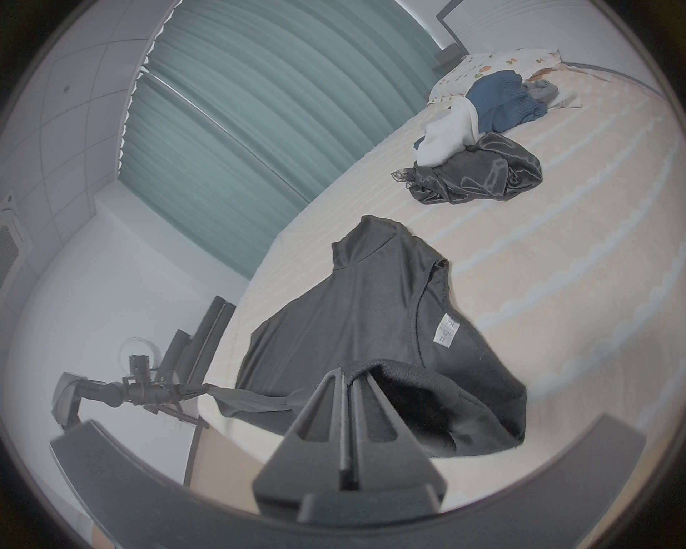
how far is it the surface at <203, 300> to the surface at <224, 322>

roughly 16.4 inches

Which sits closer to the camera, the surface at <386, 140> or the surface at <221, 377>, in this frame?

the surface at <221, 377>

What is the distance between the camera and the surface at <303, 327>?

roughly 14.7 inches

Depth to the surface at <505, 362>, please.

roughly 4.6 inches

Which lies at a shorter distance from the camera: the surface at <203, 300> or the surface at <378, 160>?

the surface at <378, 160>

I'd like the distance from the camera to the surface at <224, 322>.

roughly 83.2 inches

